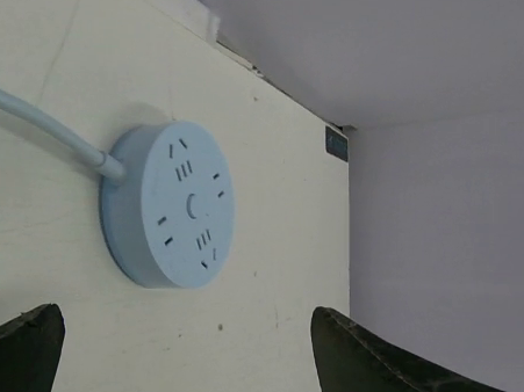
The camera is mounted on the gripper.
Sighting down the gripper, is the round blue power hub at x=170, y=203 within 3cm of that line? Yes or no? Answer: no
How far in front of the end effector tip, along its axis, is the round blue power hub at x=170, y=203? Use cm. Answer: ~10.7cm
